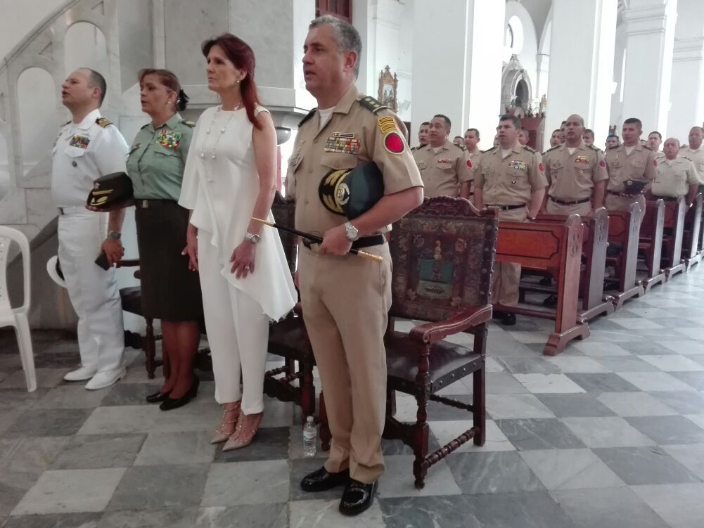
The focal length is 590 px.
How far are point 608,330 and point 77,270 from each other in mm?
3787

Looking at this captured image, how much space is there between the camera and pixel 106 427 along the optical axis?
273cm

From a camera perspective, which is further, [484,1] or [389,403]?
[484,1]

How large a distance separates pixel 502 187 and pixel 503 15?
2.72m

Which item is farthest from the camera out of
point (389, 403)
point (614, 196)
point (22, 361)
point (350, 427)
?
point (614, 196)

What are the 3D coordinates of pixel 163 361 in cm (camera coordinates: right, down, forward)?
(-106, 55, 331)

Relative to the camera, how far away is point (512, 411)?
116 inches

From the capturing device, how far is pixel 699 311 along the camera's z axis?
5270mm

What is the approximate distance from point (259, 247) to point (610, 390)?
2.20 meters

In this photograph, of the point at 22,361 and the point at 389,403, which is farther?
the point at 22,361

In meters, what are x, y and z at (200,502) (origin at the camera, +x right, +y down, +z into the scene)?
(-0.55, 0.86, 2.12)

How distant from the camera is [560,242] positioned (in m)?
4.01

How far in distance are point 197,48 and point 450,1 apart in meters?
3.64

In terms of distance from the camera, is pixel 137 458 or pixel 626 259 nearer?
pixel 137 458

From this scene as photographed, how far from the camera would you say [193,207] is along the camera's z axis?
2.46 m

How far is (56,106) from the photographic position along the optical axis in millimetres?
3877

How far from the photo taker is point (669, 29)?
10.8 m

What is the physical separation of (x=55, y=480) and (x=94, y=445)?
285 millimetres

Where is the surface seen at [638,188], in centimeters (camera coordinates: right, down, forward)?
(313, -82, 640)

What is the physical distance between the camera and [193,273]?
9.28ft

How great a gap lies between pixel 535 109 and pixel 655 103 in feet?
24.0

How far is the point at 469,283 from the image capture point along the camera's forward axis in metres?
2.42

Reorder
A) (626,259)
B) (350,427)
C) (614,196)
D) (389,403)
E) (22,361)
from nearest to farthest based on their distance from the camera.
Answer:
(350,427)
(389,403)
(22,361)
(626,259)
(614,196)
